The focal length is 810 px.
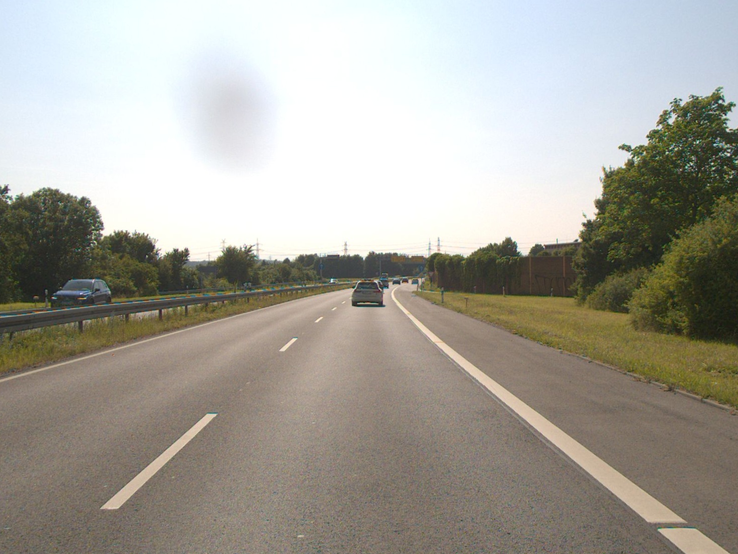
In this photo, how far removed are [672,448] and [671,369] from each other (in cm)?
709

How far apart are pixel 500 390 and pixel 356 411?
2.84 m

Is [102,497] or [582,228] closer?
[102,497]

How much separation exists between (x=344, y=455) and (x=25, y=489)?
2.65 m

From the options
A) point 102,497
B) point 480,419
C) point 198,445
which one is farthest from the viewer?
point 480,419

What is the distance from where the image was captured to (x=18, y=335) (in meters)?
15.9

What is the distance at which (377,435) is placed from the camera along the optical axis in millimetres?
8140

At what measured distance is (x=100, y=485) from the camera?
6.04 metres

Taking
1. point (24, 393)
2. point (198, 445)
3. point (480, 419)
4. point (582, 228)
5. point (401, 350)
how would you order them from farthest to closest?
point (582, 228) → point (401, 350) → point (24, 393) → point (480, 419) → point (198, 445)

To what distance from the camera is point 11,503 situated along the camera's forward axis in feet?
18.6

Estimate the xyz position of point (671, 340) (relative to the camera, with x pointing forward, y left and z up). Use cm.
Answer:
(2199, -829, -165)

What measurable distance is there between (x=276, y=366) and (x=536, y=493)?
9.07m

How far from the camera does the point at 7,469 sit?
21.9ft

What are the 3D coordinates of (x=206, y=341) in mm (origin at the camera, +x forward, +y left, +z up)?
(20877, 4205, -1586)

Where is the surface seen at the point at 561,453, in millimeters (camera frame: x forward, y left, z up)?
(7309, -1751, -1532)

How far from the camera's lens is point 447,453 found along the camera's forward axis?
7314 mm

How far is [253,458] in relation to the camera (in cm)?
706

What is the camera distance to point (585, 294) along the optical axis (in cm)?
6521

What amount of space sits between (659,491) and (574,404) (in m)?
4.40

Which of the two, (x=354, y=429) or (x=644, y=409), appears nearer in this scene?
(x=354, y=429)

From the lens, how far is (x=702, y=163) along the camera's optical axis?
32575 mm

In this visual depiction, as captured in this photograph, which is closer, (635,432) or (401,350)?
(635,432)

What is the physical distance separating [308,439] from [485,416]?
241cm
